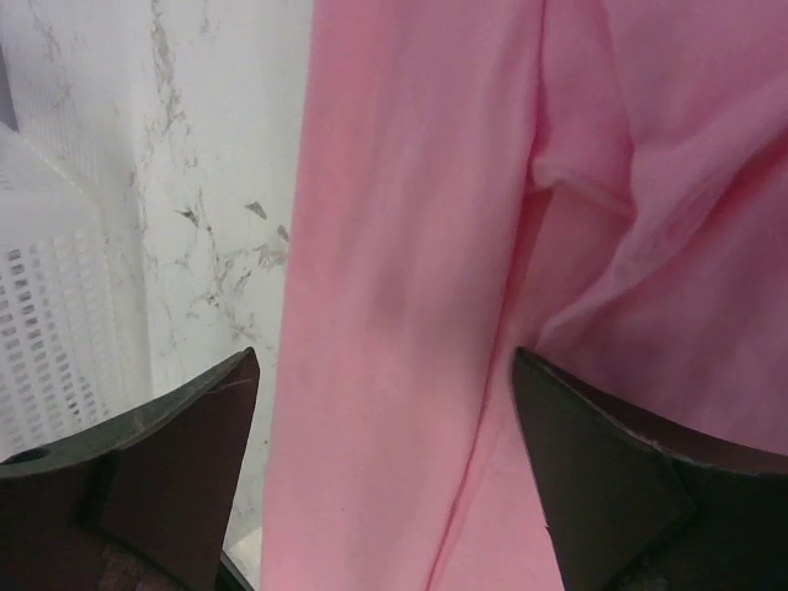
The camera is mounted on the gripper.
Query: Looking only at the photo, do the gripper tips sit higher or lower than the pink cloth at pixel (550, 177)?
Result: Lower.
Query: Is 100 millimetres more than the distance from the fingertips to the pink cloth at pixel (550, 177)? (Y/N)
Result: Y.
